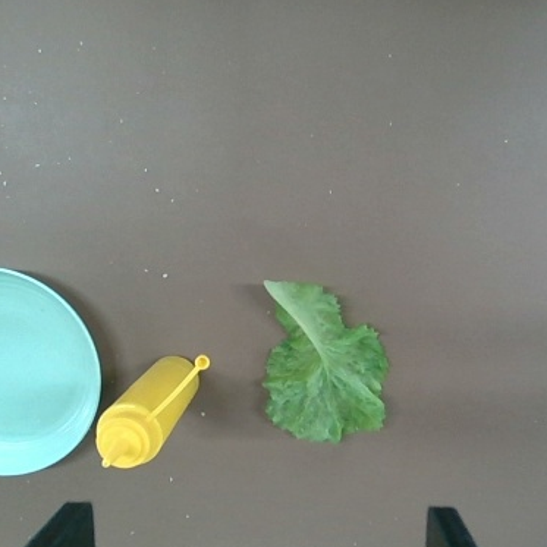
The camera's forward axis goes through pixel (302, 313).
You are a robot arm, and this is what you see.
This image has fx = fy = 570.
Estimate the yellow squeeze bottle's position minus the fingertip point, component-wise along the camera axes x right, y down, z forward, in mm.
(-105, 19, 225)

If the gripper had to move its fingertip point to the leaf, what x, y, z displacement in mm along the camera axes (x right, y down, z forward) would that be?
(32, -5, 356)

